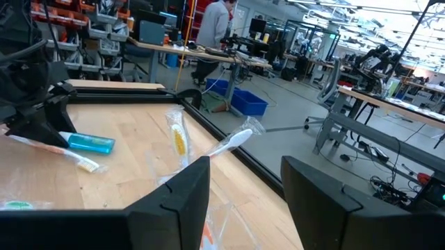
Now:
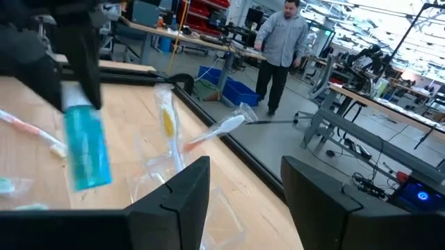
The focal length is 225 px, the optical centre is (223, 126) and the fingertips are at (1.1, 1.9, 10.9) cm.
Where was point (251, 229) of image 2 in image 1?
[266, 242]
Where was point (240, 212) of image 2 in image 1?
[253, 225]
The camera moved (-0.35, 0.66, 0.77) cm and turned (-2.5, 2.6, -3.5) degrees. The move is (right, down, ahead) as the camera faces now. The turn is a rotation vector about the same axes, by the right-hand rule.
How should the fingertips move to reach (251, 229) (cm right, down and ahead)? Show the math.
Same point in image 1: (266, 242)
Lens distortion: small
Without the rotation = (266, 242) rotated by (2.5, -2.6, 3.5) degrees = (248, 231)
Shift in x = 248 - 251 = -3 px, too small to triangulate
Depth: about 31.9 cm
Right of the camera: about 3.9 cm
Down from the camera: about 14.8 cm
Offset = (right, down, depth) - fingertips = (3.9, 14.8, 31.9) - (1.1, 1.9, 10.9) = (2.8, 12.9, 21.0) cm
Would closing now pinch that exact spot? no
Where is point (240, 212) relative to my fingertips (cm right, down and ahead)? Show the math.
Same point in image 1: (253, 225)
Lens distortion: small
Without the rotation = (253, 225) rotated by (2.5, -2.6, 3.5) degrees = (237, 214)
Shift in x = 237 - 240 = -3 px, too small to triangulate
Depth: about 34.1 cm
Right of the camera: about 2.5 cm
Down from the camera: about 13.2 cm
Offset = (right, down, depth) - fingertips = (2.5, 13.2, 34.1) - (1.1, 1.9, 10.9) = (1.4, 11.3, 23.2) cm
Would closing now pinch that exact spot? no
